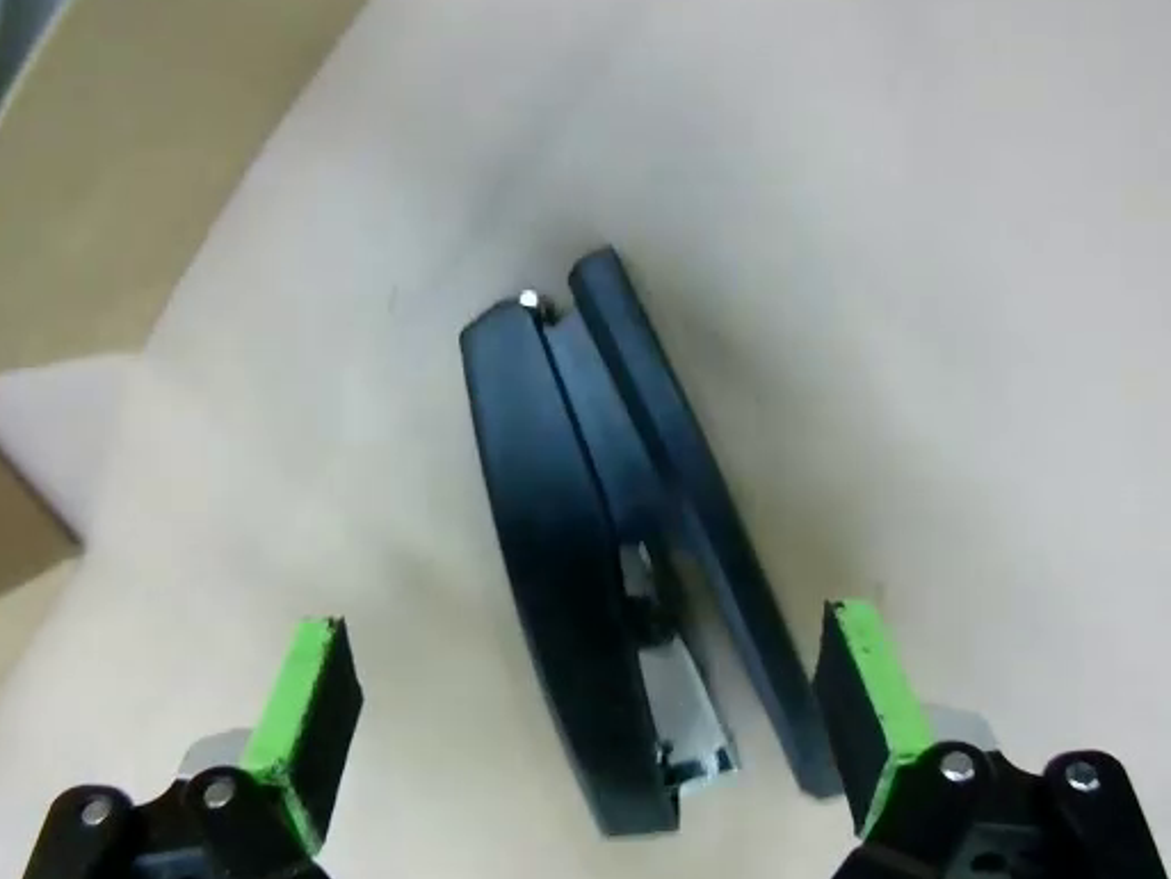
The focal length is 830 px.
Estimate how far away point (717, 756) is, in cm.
16.4
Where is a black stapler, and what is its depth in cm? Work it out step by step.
Position in the image: (606, 485)
Endpoints: (513, 598), (736, 515)
Apparent span = √((736 - 513)² + (598 - 515)²) = 238 px
Physical span ≈ 4.4 cm
Depth = focal length · physical span / apparent span = 830 · 4.4 / 238 = 15.3 cm
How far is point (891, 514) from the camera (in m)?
0.173
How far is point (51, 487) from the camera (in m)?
0.187
